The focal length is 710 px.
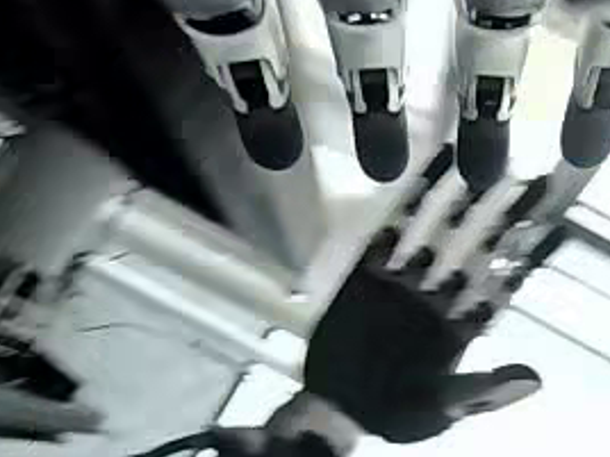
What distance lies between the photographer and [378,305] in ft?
1.12

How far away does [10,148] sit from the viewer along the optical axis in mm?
641

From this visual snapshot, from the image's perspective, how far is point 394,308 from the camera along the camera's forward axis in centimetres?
33.9

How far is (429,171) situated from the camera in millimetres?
335

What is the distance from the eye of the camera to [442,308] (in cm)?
33.3

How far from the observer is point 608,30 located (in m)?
0.18

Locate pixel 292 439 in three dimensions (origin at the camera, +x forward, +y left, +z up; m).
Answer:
(0.334, 0.007, -0.099)

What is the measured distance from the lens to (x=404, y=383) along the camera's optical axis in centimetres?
33.2

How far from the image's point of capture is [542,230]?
12.93 inches

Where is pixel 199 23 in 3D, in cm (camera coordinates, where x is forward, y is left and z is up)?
(17.7, 2.1, 4.4)

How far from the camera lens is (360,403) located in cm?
33.7
